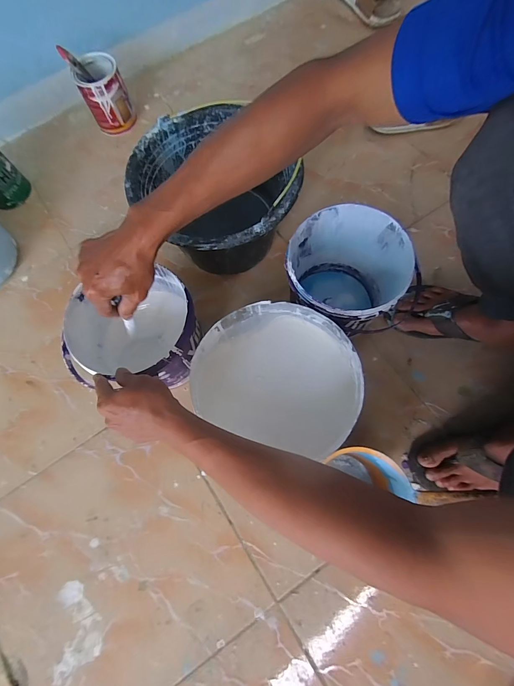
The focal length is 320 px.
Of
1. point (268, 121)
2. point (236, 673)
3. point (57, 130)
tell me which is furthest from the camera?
point (57, 130)

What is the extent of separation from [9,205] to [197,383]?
66.7 centimetres

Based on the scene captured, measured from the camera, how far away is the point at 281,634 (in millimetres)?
491

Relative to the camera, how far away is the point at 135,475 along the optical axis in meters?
0.57

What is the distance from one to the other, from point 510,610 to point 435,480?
1.333 ft

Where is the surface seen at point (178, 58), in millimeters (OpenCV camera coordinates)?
(-213, -771, 860)

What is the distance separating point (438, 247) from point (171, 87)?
2.636 ft

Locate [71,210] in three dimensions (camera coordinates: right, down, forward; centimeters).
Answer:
(-43.1, -30.8, 74.0)

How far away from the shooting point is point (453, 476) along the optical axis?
1.706 feet

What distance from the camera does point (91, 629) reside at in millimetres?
507

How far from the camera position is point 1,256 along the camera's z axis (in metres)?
0.66

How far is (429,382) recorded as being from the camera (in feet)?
1.96

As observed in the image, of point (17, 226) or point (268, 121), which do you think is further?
point (17, 226)

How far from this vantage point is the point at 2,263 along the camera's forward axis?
2.171 ft

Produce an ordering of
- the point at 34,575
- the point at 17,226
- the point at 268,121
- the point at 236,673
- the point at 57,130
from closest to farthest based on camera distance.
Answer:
1. the point at 268,121
2. the point at 236,673
3. the point at 34,575
4. the point at 17,226
5. the point at 57,130

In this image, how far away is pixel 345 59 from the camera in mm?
294

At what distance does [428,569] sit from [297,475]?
11.1cm

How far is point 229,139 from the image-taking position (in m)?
0.32

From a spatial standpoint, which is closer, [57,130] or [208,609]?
[208,609]

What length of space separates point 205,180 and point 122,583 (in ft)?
2.03

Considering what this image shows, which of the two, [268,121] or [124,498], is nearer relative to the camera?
[268,121]

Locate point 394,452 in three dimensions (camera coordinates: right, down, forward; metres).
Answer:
(0.245, 0.195, 0.564)

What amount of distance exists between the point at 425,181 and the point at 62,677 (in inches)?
44.93
